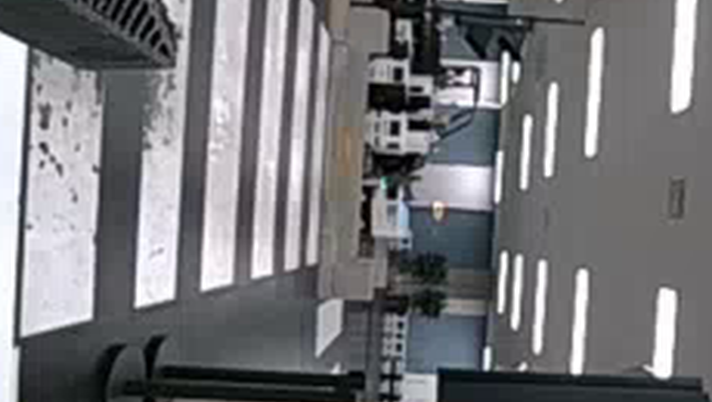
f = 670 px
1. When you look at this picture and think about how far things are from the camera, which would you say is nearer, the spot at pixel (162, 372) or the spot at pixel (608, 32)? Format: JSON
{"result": "spot at pixel (162, 372)"}
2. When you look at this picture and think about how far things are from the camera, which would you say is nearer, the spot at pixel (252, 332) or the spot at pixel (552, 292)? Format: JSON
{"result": "spot at pixel (252, 332)"}
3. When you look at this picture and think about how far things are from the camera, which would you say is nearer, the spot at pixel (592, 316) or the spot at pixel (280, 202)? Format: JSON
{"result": "spot at pixel (280, 202)"}
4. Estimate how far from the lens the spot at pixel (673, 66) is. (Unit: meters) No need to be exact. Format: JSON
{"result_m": 4.6}
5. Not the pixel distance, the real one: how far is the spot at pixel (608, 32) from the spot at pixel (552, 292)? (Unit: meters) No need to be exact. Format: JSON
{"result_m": 3.1}
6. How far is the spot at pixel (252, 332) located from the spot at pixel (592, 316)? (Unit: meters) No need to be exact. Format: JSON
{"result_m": 3.2}
